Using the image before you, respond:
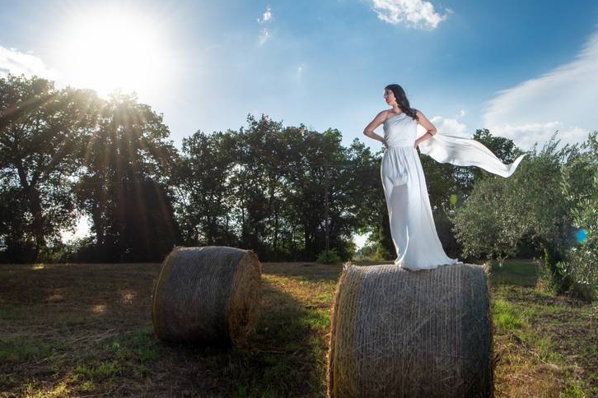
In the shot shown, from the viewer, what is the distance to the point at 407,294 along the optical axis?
468cm

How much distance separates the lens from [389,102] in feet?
19.2

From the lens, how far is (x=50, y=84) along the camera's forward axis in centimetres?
3061

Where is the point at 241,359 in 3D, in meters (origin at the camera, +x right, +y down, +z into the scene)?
(-0.83, 2.32, 7.03)

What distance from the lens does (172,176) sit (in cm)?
3337

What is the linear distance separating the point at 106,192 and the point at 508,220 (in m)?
24.2

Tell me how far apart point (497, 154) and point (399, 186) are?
136ft

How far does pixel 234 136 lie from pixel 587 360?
30.8 metres

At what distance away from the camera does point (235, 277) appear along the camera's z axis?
7.99 meters

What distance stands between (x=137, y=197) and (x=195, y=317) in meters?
24.2

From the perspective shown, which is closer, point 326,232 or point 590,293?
point 590,293

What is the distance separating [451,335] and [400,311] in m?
0.49

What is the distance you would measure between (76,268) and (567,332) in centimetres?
1961

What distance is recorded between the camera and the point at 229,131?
3616 centimetres

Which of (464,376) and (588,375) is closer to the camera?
(464,376)

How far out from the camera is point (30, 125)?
29.6 meters

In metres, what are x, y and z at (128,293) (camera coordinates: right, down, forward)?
(-4.97, 2.76, 14.04)

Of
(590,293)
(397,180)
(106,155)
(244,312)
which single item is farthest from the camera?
(106,155)

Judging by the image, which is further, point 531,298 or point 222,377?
point 531,298

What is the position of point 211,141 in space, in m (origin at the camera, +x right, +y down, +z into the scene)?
(-6.48, -4.30, 35.28)

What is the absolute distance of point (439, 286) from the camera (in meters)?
4.67

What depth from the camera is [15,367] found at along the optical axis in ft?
21.0

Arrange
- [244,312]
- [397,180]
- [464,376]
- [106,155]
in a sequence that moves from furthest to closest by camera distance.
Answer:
[106,155] → [244,312] → [397,180] → [464,376]
